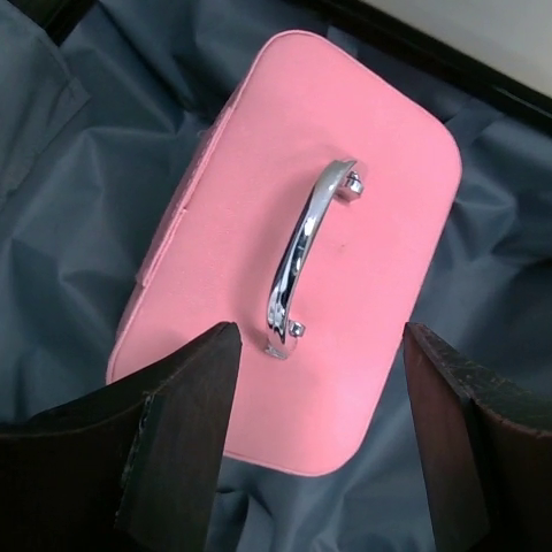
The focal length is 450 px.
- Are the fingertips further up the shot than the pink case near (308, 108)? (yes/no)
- no
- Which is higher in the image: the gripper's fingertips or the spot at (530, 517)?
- the gripper's fingertips
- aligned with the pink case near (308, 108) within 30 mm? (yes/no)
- yes
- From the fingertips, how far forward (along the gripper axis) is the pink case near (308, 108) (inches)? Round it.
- 4 in
